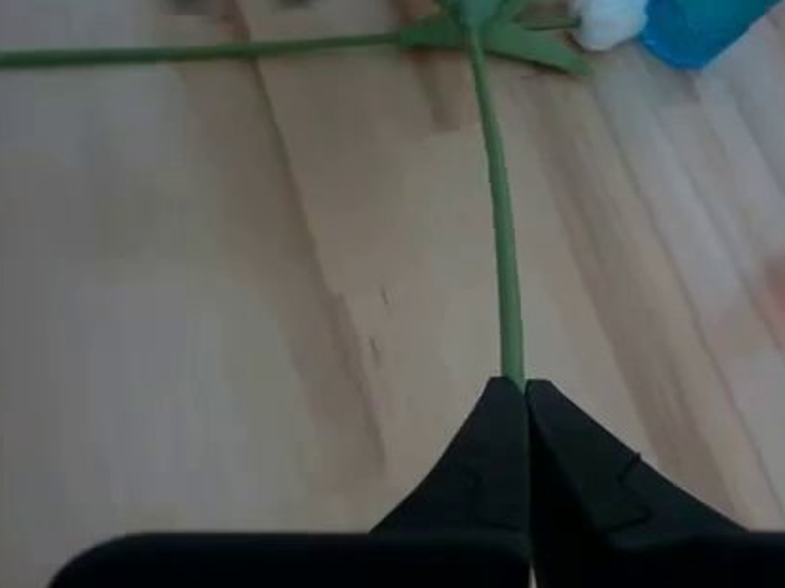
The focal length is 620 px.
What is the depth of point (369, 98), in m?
0.281
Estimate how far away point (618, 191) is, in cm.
30.4
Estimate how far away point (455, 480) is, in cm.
6.8
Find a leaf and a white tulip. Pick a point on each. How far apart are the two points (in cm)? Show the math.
Leaf: pixel (508, 40), depth ≈ 30.2 cm
White tulip: pixel (609, 2), depth ≈ 31.7 cm
Offset across the image ≈ 5.9 cm
Depth offset = 31.7 − 30.2 = 1.5 cm
Straight-line distance = √(offset across the image² + depth offset²) = √(5.9² + 1.5²) = 6.1 cm
